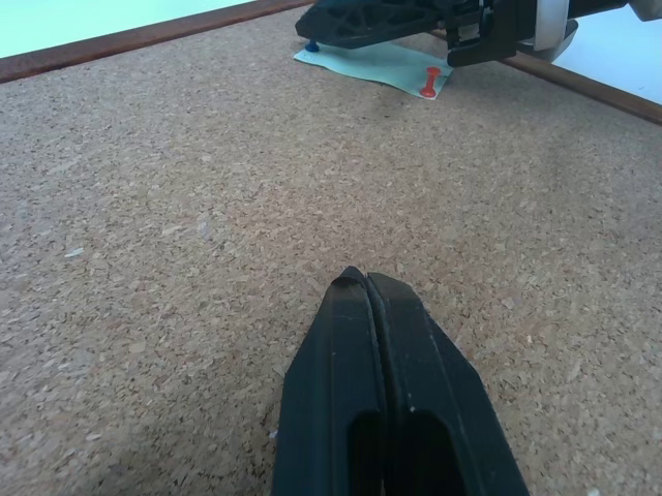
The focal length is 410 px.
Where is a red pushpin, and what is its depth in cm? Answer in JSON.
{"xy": [429, 81], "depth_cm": 19.5}
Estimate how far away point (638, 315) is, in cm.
11.6
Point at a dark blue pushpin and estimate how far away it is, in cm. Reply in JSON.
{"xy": [312, 47], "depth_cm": 21.2}
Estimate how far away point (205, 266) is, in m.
0.11
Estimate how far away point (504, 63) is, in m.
0.23
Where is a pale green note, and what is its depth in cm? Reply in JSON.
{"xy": [378, 64], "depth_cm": 20.9}
